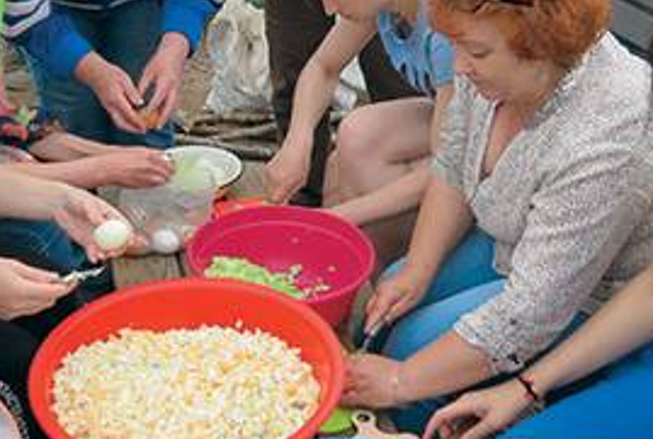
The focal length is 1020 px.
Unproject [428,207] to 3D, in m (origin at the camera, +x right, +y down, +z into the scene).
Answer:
(0.24, -0.03, 2.53)

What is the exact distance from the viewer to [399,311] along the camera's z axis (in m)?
2.42

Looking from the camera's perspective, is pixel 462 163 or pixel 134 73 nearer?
pixel 462 163

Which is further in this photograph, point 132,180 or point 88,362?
point 132,180

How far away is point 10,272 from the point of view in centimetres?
189

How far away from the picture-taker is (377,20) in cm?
269

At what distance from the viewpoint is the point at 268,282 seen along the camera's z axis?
231cm

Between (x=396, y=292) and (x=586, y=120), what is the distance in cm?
61

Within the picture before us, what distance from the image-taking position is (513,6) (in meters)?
2.01

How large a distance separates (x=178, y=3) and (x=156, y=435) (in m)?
1.70

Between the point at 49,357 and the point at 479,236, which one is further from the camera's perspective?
the point at 479,236

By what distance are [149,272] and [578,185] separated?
0.94 meters

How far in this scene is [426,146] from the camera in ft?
9.79

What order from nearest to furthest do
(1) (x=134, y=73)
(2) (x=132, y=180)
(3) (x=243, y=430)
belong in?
1. (3) (x=243, y=430)
2. (2) (x=132, y=180)
3. (1) (x=134, y=73)

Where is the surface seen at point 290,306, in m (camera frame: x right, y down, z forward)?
(-0.07, 0.17, 2.01)

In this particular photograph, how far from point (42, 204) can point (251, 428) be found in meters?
0.86

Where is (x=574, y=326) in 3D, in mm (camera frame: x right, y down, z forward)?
(538, 231, 2344)

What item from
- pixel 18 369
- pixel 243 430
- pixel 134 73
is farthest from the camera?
pixel 134 73

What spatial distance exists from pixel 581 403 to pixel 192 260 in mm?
856

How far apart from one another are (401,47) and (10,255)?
44.4 inches

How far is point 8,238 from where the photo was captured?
8.04ft

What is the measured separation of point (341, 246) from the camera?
2409 millimetres

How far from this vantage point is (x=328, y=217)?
2420mm
